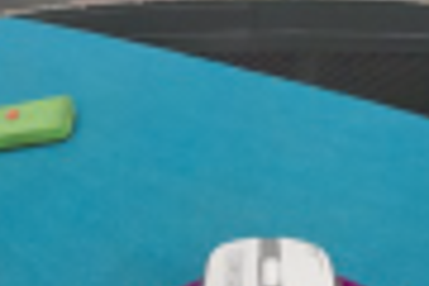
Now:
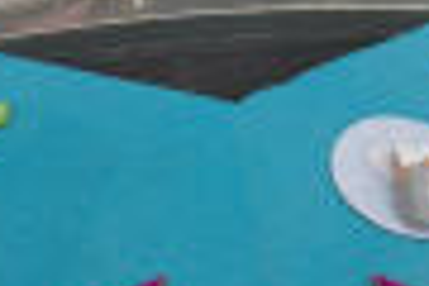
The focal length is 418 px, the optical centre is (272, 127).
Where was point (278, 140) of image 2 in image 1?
out of view
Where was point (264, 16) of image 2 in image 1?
out of view
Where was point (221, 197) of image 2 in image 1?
out of view
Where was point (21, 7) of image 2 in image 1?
out of view
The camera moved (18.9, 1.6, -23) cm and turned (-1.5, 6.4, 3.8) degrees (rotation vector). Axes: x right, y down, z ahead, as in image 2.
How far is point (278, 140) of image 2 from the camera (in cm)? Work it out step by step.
Match in image 1: out of view, so can't triangulate
Estimated depth ≈ 52.1 cm
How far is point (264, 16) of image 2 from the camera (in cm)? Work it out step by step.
Match in image 1: out of view, so can't triangulate
Estimated depth ≈ 86.7 cm
